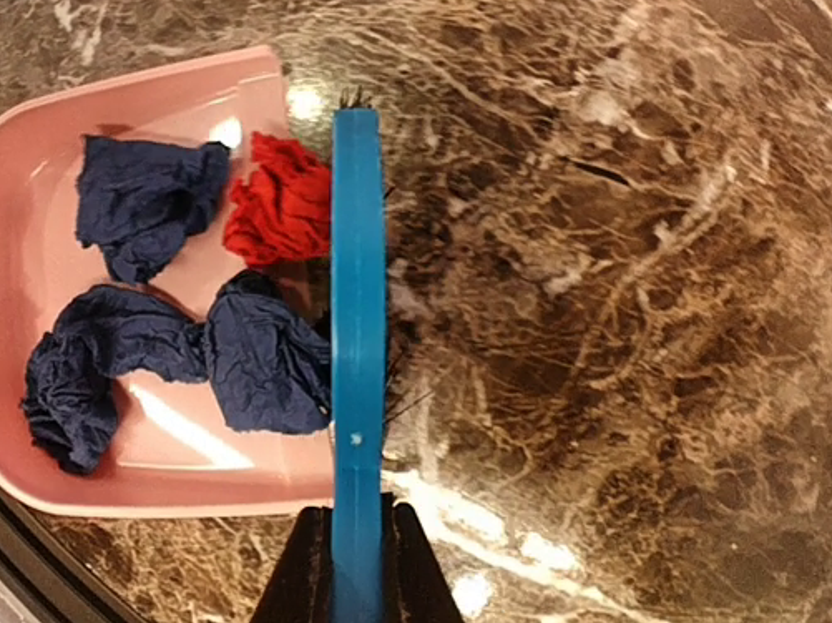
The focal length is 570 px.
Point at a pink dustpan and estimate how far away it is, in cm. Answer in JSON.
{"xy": [175, 462], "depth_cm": 17.8}
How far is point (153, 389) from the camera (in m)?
0.18
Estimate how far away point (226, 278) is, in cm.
17.9
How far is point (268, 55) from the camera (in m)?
0.17
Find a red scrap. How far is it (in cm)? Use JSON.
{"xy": [281, 216], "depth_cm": 16.3}
